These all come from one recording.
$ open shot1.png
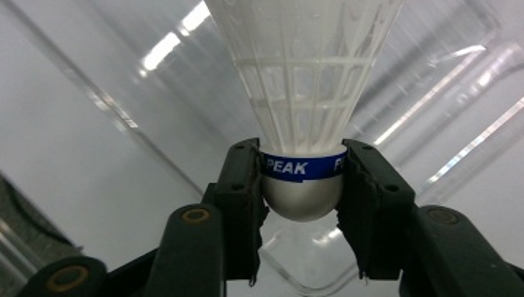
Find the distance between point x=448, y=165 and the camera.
170 millimetres.
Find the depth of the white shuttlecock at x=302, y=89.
81 millimetres.
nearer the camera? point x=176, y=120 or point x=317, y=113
Point x=317, y=113.
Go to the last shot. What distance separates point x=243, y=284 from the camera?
178 millimetres.
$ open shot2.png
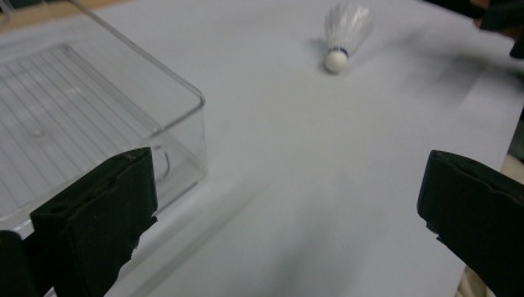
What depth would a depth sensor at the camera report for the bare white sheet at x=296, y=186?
216 millimetres.
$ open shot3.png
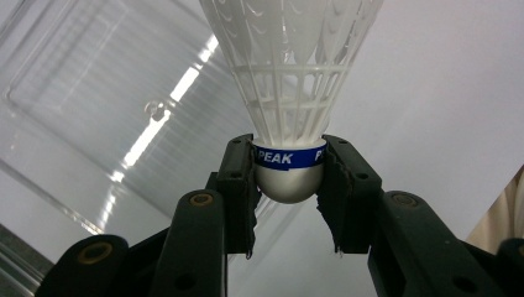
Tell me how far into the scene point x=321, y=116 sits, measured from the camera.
87 millimetres.
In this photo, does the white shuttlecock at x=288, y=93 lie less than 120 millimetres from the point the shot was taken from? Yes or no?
Yes.
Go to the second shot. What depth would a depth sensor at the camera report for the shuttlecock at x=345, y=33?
320 millimetres.
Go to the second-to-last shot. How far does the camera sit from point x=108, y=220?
66 millimetres.
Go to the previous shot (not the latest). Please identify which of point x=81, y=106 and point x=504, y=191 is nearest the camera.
Point x=504, y=191.
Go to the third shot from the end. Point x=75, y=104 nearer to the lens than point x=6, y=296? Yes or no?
Yes.
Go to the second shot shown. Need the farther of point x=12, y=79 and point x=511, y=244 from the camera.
Point x=12, y=79.
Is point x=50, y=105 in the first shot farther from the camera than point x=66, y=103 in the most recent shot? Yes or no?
No.
